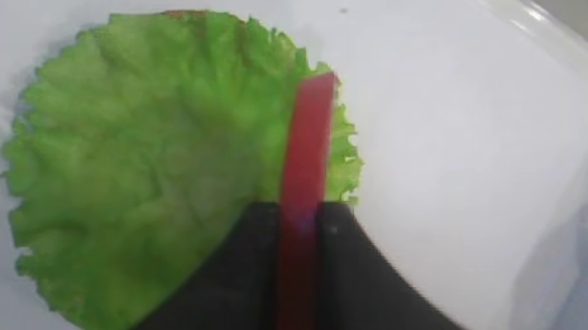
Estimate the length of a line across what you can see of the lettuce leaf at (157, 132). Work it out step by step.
Actual size ≈ 11.6 cm
Opposite edges: (21, 253), (275, 28)
Apparent size = √((275 - 21)² + (253 - 28)²) = 339 px
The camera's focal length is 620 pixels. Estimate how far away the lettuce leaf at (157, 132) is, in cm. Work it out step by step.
Depth = focal length × actual size / apparent size = 620 × 11.6 / 339 = 21.2 cm
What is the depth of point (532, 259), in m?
0.25
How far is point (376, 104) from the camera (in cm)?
24.2
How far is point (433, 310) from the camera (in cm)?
7.9
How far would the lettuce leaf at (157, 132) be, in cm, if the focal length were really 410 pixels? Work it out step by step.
Depth = focal length × actual size / apparent size = 410 × 11.6 / 339 = 14.0 cm
